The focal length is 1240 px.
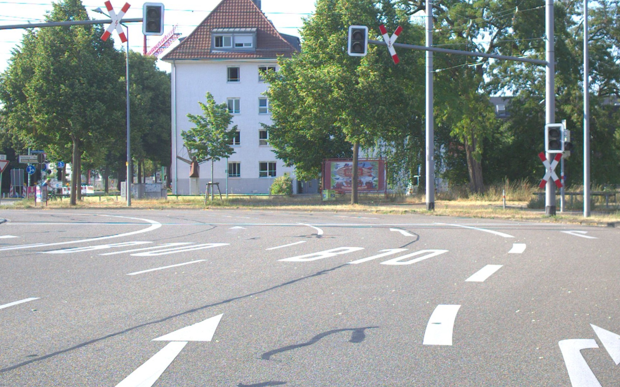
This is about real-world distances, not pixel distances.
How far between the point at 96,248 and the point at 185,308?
9.70 m

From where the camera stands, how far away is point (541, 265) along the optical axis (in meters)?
19.9

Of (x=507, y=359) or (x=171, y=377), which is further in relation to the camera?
(x=507, y=359)

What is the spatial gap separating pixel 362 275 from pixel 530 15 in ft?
148

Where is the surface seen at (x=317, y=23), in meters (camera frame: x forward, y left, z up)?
(55.15, -0.36, 7.53)

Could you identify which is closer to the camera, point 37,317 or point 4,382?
point 4,382

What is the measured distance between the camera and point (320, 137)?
2709 inches

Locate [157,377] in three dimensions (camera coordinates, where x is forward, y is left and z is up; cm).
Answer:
(905, 112, -134)

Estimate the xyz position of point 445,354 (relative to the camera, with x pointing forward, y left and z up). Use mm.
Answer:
(10297, -1127, -1331)

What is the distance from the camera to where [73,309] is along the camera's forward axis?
12979 millimetres

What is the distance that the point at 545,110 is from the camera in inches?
2674

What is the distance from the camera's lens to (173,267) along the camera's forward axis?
18.4 meters

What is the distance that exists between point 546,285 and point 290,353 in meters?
6.85

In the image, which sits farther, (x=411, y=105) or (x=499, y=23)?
(x=499, y=23)

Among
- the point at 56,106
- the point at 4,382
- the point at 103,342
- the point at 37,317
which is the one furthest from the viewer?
the point at 56,106

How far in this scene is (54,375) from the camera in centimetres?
913

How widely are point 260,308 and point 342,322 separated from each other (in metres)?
1.43

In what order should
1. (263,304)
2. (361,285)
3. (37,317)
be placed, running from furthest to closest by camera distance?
1. (361,285)
2. (263,304)
3. (37,317)

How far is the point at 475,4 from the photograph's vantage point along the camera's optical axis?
195 feet

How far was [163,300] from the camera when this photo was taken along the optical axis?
14.0 metres

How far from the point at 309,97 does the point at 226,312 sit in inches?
1785

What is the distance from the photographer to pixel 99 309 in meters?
13.1

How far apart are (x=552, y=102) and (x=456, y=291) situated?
5430cm
